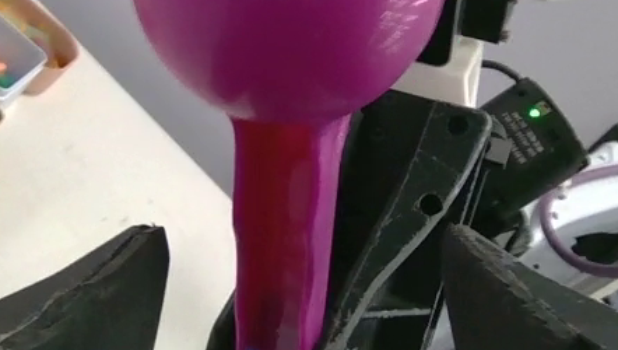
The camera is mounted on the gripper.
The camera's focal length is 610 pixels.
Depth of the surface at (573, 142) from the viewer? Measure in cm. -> 29.7 centimeters
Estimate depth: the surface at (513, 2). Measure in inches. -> 9.7 inches
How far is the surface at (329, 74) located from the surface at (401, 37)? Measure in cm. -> 1.5 centimeters
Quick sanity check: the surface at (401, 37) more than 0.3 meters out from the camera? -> no
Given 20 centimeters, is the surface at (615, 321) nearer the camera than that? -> yes
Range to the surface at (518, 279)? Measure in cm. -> 10.4 centimeters
